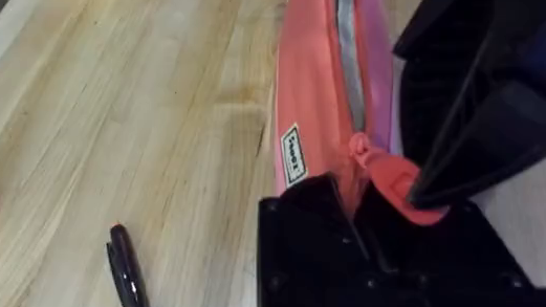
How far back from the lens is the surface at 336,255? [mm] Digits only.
136
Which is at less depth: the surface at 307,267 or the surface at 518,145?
surface at 518,145
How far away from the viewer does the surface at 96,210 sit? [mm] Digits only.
276
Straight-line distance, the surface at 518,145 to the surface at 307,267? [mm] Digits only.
72
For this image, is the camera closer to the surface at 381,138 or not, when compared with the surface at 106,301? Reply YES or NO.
YES.
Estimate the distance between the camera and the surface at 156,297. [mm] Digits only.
242
